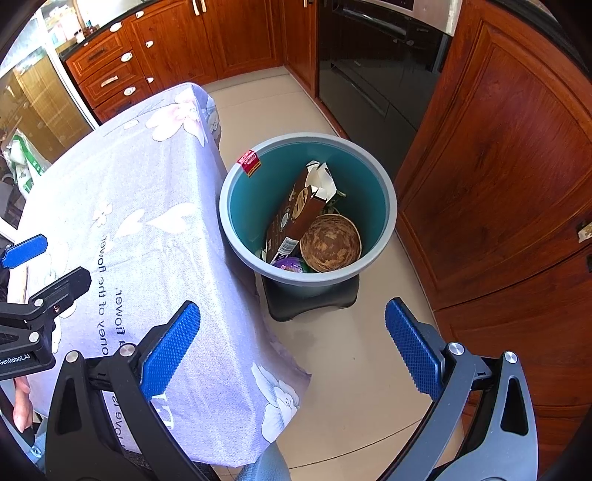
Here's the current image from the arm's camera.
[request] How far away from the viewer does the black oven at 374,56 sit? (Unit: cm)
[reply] 41.1
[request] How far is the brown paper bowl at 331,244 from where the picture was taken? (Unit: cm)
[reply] 39.4
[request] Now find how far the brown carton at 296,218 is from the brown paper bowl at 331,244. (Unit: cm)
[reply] 9.2
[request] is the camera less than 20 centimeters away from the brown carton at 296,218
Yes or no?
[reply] No
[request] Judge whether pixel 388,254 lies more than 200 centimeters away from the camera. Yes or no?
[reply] No
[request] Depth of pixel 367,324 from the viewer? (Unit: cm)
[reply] 62.0
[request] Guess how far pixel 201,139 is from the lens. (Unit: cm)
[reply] 32.0
